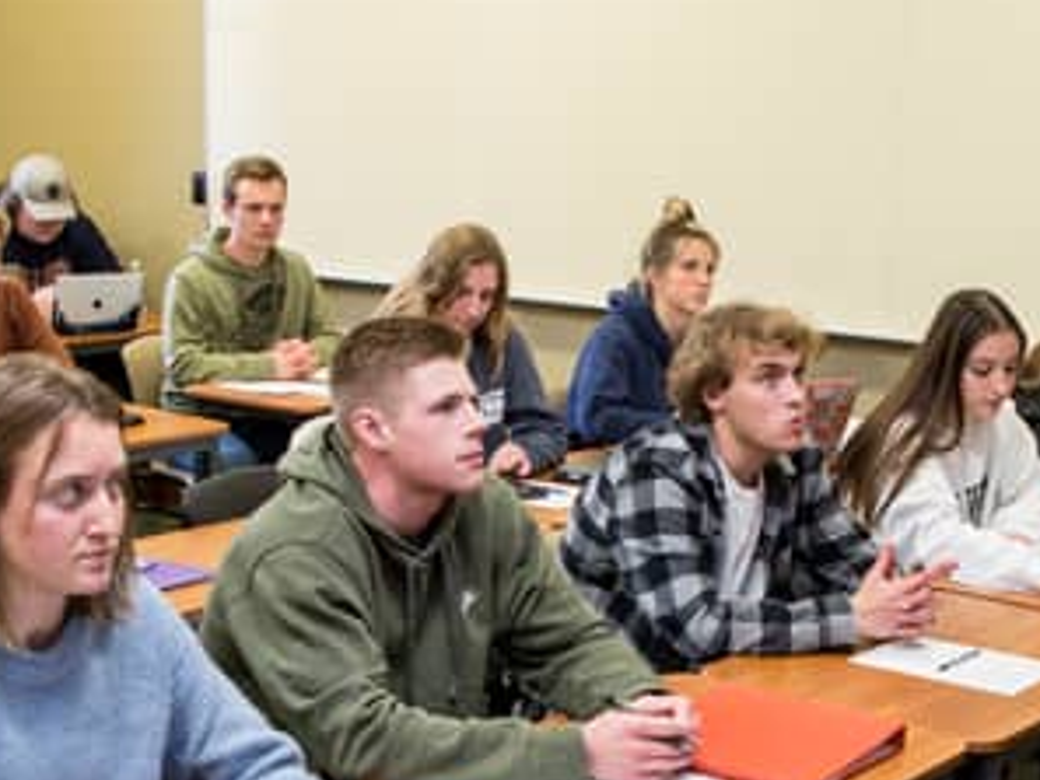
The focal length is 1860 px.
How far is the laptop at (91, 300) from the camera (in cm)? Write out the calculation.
Edges: (52, 304), (144, 299)
Real span ≈ 31.0 cm
Span in pixels = √((144 - 52)² + (304 - 299)²) = 92 px
Distance = focal length · real span / span in pixels = 1860 · 31.0 / 92 = 626.7 cm
